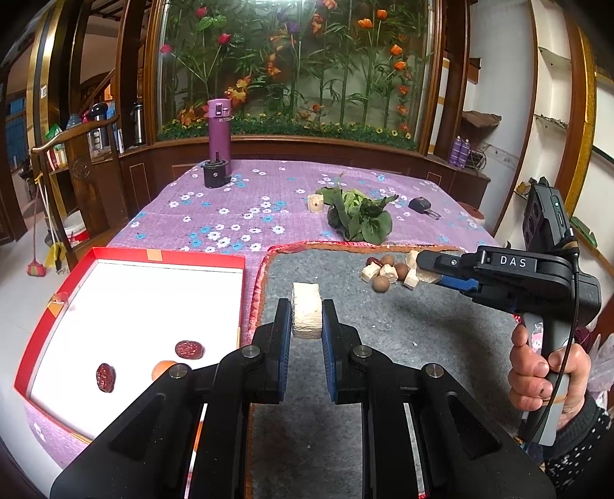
In a depth map where nearer surfaces are rendered brighter, which of the pale sugarcane chunk at x=306, y=315 or the purple flask would appear darker? the purple flask
Which edge should a side-to-side scan start from, right or left, if the purple flask is meant to come after the lone chunk at x=314, y=203? right
If the picture were mirrored horizontally, on which side of the black key fob would the pale sugarcane chunk at x=306, y=315 show up, left or right? right
Which way, rightward or leftward in the camera's view, must the purple flask be slid to knock into the black key fob? rightward
If the camera's view of one object were obstructed by the other after lining them up, which would be doing the obstructing, the black key fob or the pale sugarcane chunk at x=306, y=315? the pale sugarcane chunk
